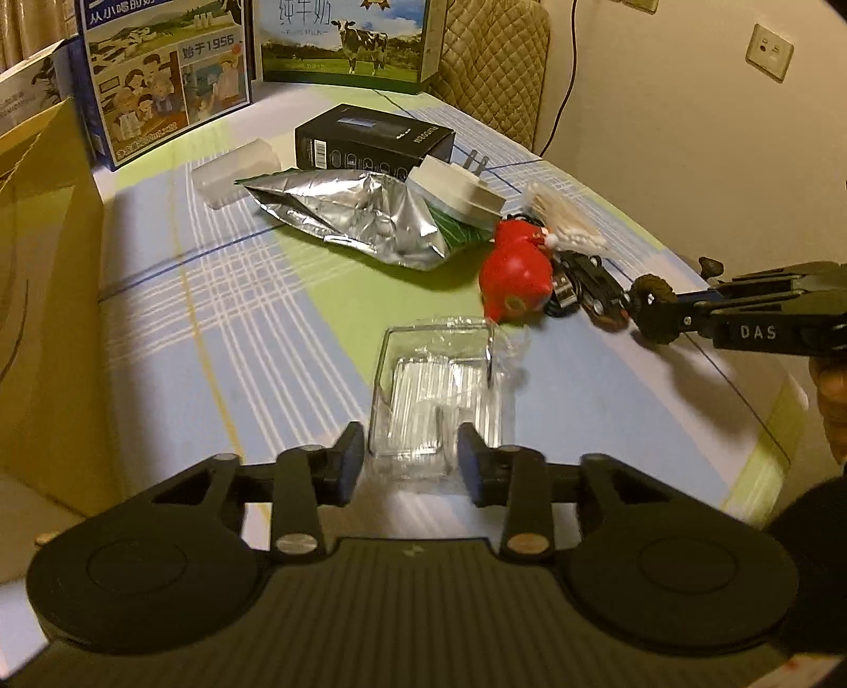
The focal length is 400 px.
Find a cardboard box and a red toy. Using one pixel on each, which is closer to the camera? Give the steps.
Cardboard box: pixel (371, 44), depth ~ 45.4 cm
Red toy: pixel (516, 278), depth ~ 21.6 cm
Depths: 21.6 < 45.4
Closer: red toy
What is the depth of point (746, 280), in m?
0.184
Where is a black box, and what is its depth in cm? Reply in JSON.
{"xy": [348, 137], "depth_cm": 30.3}
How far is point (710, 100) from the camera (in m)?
0.498
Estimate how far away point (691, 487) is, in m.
0.176
